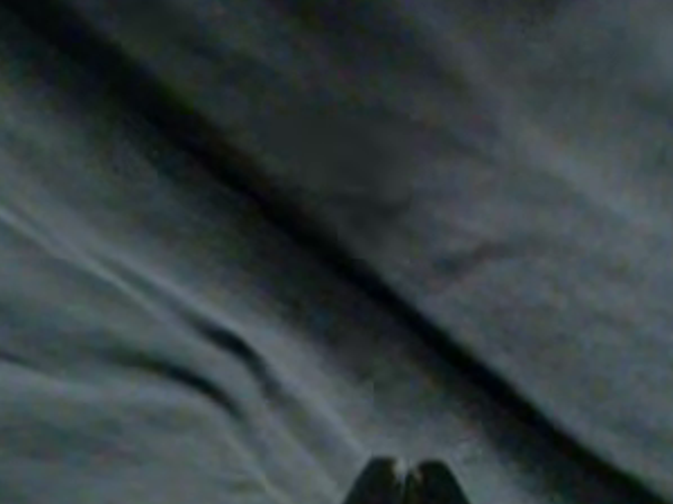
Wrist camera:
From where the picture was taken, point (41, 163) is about 129 mm away.
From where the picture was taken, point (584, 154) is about 115 mm away.
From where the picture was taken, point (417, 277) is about 128 mm away.
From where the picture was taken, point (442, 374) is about 133 mm away.
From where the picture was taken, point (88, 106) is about 126 mm away.
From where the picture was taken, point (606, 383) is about 128 mm away.
